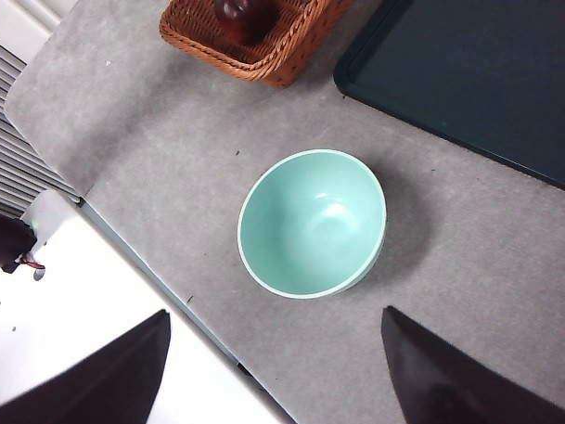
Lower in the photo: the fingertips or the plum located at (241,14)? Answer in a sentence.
The fingertips are lower in the photo.
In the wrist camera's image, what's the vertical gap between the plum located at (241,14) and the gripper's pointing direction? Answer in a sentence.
To bring the jaws onto the plum located at (241,14) vertically in the wrist view, the gripper should travel 115mm up.
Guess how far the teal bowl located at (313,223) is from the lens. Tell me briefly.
The teal bowl located at (313,223) sits 370mm from the camera.
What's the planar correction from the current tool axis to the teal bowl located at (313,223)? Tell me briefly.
The gripper should go 33mm right and 63mm down.
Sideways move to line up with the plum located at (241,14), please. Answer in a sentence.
In the left-right direction, the plum located at (241,14) is displaced from the claw by 36mm left.
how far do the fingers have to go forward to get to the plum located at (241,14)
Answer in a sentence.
Moving straight along its axis, the tool tip reaches the level of the plum located at (241,14) after 384mm.
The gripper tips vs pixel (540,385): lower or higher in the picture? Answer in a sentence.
The gripper tips are higher in the picture.
